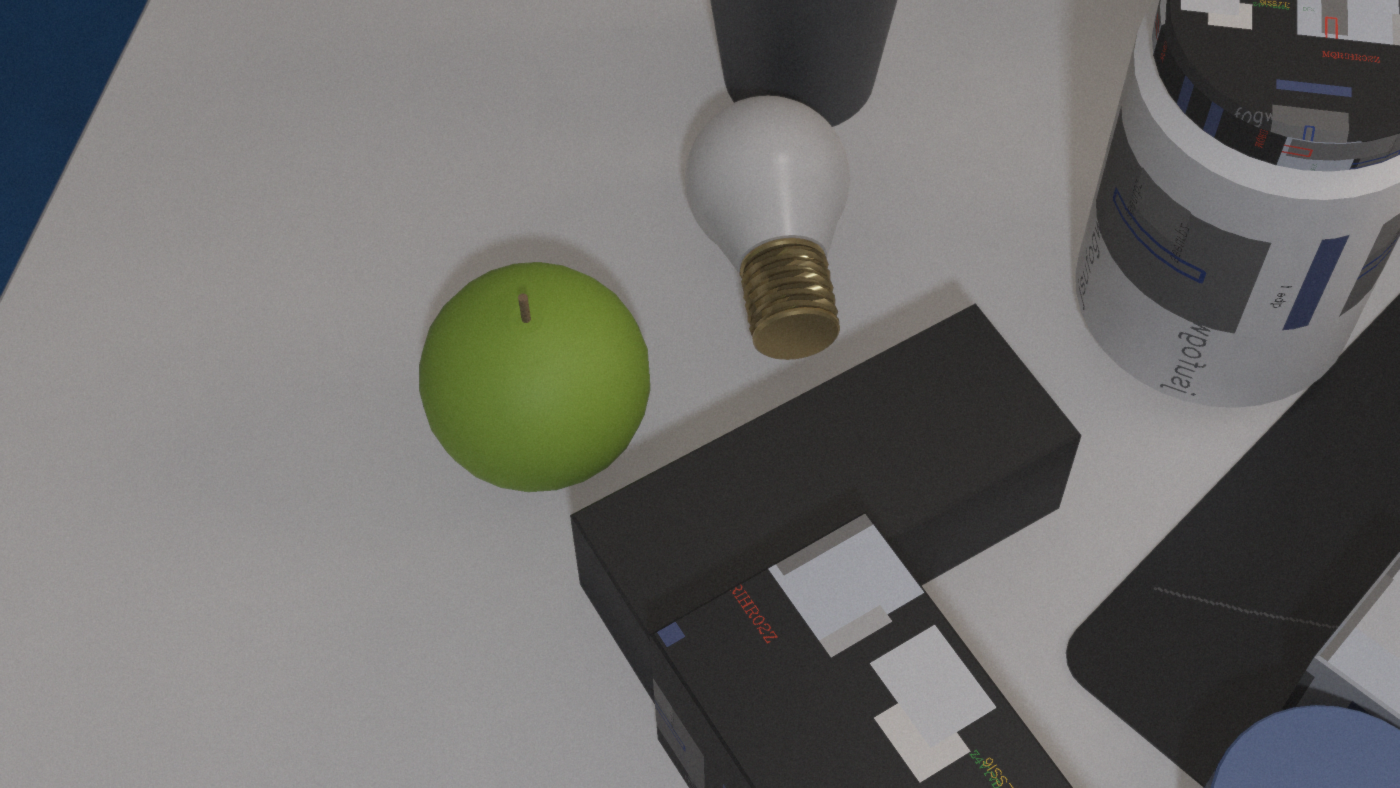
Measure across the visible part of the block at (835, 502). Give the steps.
Real size: about 13.2 cm
Edges: (605, 623), (1046, 393)
Size in pixels = sqrt((1046 - 605)^2 + (623 - 393)^2) = 497 px
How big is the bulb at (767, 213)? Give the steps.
Real size: about 7.6 cm
Edges: (767, 96), (767, 355)
Size in pixels = 355 - 96 = 259 px
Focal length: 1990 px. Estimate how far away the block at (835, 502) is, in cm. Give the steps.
Distance from the camera = focal length * real size / size in pixels = 1990 * 13.2 / 497 = 52.9 cm
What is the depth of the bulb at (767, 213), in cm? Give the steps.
Distance from the camera = focal length * real size / size in pixels = 1990 * 7.6 / 259 = 58.4 cm
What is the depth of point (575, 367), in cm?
52.1
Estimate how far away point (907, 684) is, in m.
0.459
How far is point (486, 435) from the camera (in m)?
0.524
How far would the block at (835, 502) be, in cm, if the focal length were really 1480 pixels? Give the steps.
Distance from the camera = focal length * real size / size in pixels = 1480 * 13.2 / 497 = 39.3 cm
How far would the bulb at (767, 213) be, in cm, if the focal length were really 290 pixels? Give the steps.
Distance from the camera = focal length * real size / size in pixels = 290 * 7.6 / 259 = 8.5 cm
